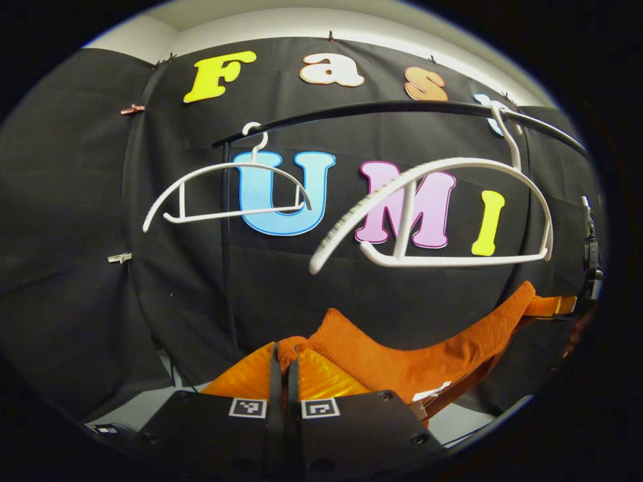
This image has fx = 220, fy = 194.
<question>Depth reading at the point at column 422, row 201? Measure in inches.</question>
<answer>about 26 inches</answer>
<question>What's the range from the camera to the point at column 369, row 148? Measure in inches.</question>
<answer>about 25 inches</answer>
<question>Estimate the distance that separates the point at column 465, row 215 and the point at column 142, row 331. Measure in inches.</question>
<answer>about 59 inches</answer>
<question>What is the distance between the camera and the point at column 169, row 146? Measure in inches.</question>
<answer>about 23 inches</answer>
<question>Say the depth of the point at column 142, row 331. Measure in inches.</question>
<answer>about 25 inches</answer>
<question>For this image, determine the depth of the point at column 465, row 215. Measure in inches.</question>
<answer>about 27 inches</answer>
